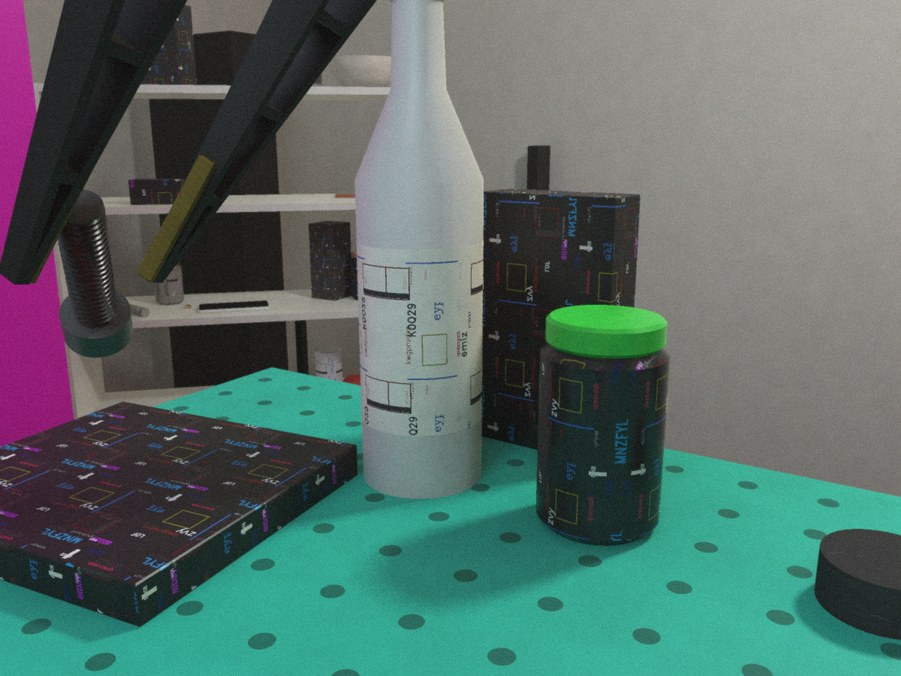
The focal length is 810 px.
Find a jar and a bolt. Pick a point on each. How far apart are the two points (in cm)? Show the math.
Jar: pixel (601, 423), depth ≈ 40.5 cm
Bolt: pixel (91, 284), depth ≈ 20.9 cm
Difference across the image ≈ 17.8 cm
Depth difference = 40.5 - 20.9 = 19.6 cm
Total distance = sqrt(difference across the image^2 + depth difference^2) = sqrt(17.8^2 + 19.6^2) = 26.5 cm
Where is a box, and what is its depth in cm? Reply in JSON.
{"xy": [151, 503], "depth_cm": 42.9}
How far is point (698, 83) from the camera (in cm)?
266.6
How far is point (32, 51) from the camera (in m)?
2.678
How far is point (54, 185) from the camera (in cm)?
17.8
